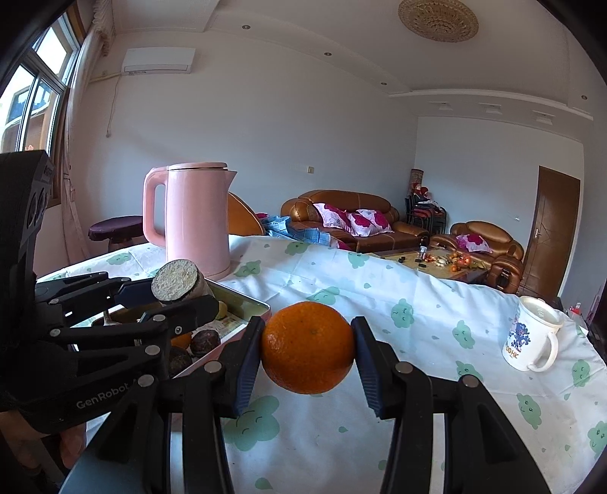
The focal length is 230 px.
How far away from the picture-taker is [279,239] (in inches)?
21.06

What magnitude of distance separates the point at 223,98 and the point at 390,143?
2902mm

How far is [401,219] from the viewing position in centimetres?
422.0

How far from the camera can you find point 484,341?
0.973ft

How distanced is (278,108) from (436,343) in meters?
2.920

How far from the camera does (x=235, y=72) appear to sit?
1.914 meters

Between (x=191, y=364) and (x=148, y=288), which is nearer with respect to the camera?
(x=148, y=288)

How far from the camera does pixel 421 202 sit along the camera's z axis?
146.31 inches

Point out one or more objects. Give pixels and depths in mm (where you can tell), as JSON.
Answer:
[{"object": "tray", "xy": [246, 298], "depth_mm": 306}, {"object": "white mug", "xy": [531, 334]}, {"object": "tablecloth", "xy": [436, 352], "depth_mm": 281}]

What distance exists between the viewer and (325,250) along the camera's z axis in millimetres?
486

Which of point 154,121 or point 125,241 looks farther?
point 154,121

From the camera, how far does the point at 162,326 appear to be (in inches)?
3.76

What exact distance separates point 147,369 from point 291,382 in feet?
0.199

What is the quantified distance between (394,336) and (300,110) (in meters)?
3.032

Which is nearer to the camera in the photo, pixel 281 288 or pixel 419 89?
pixel 281 288

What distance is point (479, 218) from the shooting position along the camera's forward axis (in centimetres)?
319.5

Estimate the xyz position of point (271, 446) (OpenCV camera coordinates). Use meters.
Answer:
(-0.029, 0.156, 0.150)

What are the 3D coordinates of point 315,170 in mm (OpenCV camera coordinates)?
(123, -1215, 2957)
